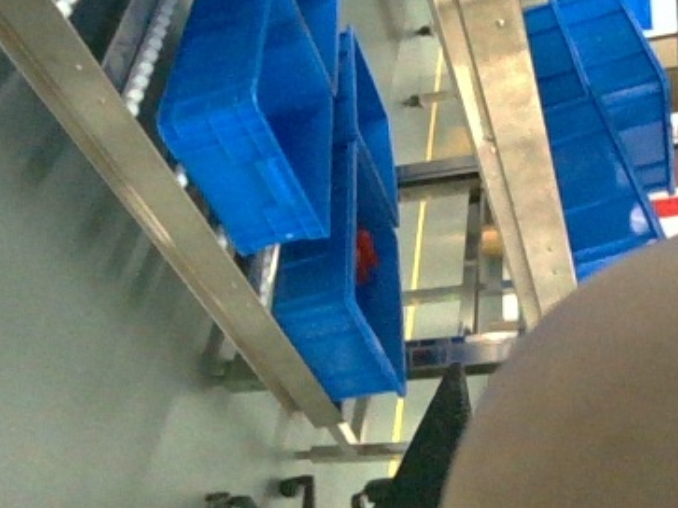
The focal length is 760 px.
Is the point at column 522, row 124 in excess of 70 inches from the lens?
no
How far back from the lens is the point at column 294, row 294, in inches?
60.2 inches
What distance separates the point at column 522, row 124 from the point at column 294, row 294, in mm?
722 millimeters
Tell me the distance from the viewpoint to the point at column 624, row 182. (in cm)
131.9 centimeters
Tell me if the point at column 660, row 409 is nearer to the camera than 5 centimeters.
no
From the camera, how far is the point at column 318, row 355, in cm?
164.0 centimeters
